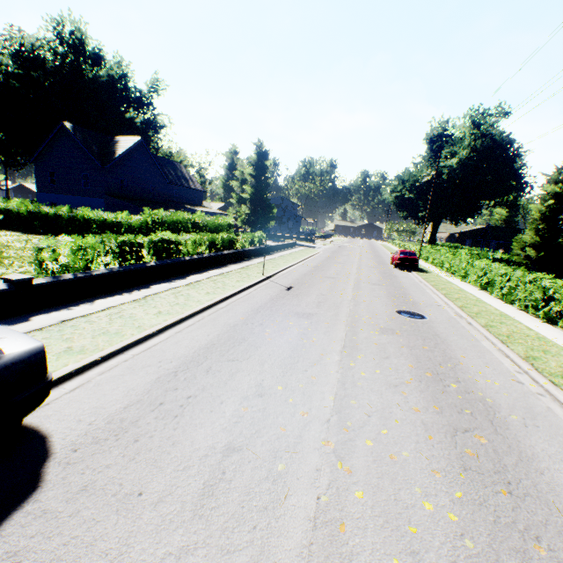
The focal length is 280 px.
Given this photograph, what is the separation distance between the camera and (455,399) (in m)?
5.36

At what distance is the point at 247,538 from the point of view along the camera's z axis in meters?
2.66

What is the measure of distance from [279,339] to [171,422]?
3628 mm

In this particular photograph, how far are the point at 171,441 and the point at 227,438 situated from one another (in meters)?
0.73

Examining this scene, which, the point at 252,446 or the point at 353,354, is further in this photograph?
the point at 353,354

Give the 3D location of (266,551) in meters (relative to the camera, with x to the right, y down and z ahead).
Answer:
(-0.14, 2.47, 2.58)

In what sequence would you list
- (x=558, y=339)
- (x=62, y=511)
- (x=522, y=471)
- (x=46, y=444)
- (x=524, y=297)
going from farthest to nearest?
(x=524, y=297), (x=558, y=339), (x=522, y=471), (x=46, y=444), (x=62, y=511)

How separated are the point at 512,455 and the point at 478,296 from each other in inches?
546

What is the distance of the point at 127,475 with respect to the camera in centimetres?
318

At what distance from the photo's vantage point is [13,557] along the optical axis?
236cm

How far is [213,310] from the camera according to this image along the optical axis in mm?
9062

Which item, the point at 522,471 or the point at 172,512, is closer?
the point at 172,512

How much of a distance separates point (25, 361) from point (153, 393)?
183 centimetres

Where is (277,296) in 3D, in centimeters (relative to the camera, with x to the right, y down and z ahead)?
(-16, 60, 1156)

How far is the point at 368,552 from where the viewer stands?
265 centimetres

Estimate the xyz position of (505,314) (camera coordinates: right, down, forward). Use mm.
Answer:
(9531, 1404, 11984)

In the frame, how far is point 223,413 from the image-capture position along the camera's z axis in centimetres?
432

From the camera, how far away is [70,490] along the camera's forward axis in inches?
116

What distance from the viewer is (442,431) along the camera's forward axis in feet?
14.6

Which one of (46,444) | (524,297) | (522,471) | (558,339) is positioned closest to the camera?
(46,444)

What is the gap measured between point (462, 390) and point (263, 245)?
65.2 ft

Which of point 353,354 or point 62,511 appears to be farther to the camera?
point 353,354

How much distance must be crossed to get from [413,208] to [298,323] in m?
52.0
